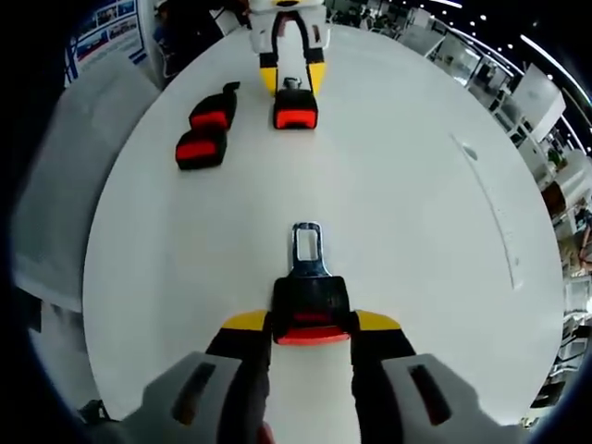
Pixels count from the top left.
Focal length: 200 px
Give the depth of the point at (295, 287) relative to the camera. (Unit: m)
0.12
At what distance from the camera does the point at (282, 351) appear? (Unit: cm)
12
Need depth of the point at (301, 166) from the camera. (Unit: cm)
19
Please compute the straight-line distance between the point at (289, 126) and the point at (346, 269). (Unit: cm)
16
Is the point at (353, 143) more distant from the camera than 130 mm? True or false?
true
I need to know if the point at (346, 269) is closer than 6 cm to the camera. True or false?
false
